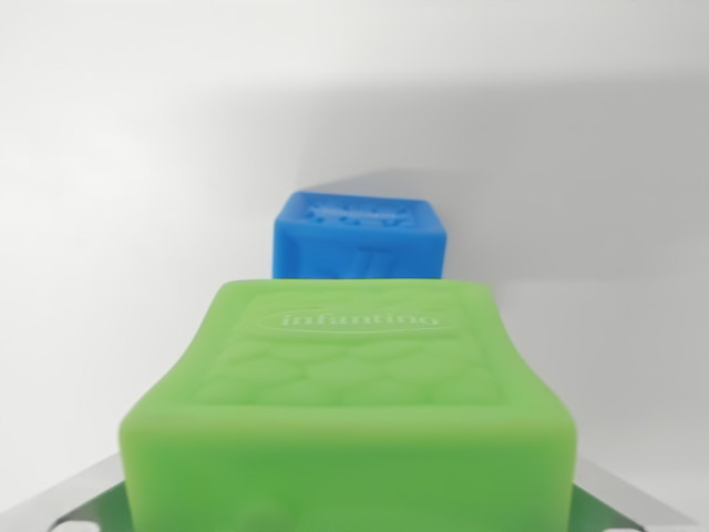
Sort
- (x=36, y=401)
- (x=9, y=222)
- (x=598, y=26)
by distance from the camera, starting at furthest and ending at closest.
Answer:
(x=36, y=401) > (x=9, y=222) > (x=598, y=26)

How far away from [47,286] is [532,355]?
0.202 meters

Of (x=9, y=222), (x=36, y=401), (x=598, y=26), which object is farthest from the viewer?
(x=36, y=401)

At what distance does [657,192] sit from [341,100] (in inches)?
4.94

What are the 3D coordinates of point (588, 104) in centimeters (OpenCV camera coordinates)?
(8.3, -6.0, 20.7)

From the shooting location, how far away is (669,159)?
8.39 inches

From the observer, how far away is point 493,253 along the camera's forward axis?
8.83 inches

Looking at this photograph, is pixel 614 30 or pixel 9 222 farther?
pixel 9 222

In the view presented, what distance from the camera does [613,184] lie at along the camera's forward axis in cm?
21.6

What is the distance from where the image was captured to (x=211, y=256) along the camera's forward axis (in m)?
0.226

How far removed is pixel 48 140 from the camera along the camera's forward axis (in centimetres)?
21.3

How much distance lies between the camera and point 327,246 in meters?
0.174

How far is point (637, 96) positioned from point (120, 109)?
0.190 metres

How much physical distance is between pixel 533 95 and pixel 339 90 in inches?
2.80

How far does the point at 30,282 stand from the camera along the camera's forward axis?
23.0cm

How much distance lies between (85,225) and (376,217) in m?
0.119

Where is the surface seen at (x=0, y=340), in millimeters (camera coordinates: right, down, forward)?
(-152, 31, 237)

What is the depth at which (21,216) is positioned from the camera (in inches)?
8.72

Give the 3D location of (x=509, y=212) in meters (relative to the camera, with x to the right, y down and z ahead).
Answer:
(0.057, -0.022, 0.219)

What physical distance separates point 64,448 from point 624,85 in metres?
0.275

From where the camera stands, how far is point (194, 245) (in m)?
0.224

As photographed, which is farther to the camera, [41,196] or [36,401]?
[36,401]

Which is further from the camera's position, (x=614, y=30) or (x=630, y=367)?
(x=630, y=367)
